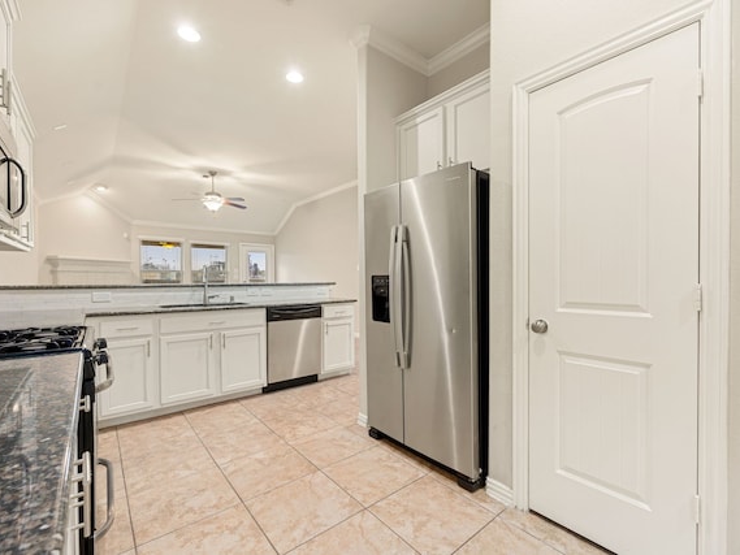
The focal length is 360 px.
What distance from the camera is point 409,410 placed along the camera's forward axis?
2.27 m

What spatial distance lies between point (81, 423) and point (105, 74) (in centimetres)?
333

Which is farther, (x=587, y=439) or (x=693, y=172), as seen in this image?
(x=587, y=439)

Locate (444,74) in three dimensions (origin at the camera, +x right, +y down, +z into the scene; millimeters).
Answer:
(631, -1719, 3038)

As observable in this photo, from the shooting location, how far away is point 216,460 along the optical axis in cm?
231

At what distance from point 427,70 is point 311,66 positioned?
1030mm

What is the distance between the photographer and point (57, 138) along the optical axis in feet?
13.1

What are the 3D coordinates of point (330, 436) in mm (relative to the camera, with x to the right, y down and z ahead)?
(-281, 1157, 2638)

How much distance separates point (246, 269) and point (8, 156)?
849 cm

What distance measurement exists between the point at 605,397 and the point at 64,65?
161 inches

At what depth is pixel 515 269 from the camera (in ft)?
5.75

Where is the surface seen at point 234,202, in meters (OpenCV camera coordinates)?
(-2.29, -1.28, 6.19)

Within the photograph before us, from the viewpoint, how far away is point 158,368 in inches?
117

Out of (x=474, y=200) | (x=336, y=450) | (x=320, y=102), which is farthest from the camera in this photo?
(x=320, y=102)

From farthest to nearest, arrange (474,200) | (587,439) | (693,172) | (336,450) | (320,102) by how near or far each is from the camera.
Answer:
(320,102) → (336,450) → (474,200) → (587,439) → (693,172)

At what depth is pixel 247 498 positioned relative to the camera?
1.91 metres

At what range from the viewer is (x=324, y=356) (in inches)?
156

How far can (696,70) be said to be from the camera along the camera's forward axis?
1.24 meters

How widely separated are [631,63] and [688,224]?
2.23 ft

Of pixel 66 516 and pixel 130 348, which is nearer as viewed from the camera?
pixel 66 516

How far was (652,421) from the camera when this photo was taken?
135cm

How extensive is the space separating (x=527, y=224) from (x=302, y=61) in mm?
2551

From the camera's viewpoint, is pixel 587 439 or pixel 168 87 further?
pixel 168 87
